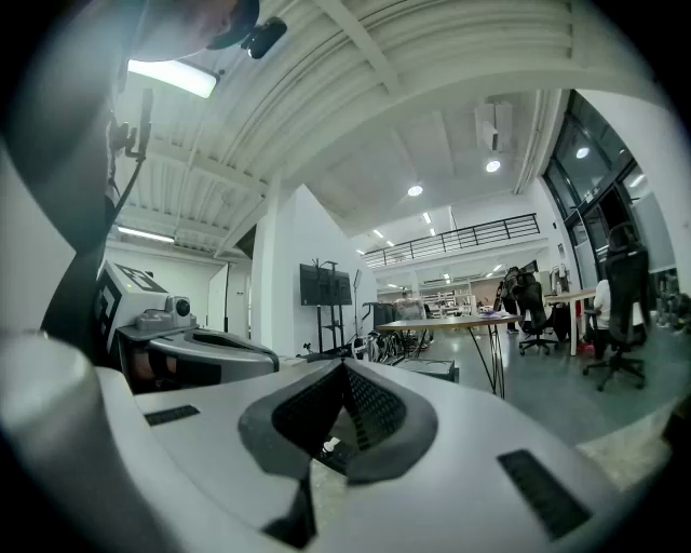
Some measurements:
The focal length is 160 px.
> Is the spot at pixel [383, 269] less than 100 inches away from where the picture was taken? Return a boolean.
false
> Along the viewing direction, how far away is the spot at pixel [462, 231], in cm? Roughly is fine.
529
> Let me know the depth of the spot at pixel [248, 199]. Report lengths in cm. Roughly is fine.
204
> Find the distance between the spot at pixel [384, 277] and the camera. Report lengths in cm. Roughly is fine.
652
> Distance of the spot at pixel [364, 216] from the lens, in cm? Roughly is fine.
715
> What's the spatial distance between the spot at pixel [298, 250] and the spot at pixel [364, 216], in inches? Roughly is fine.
209
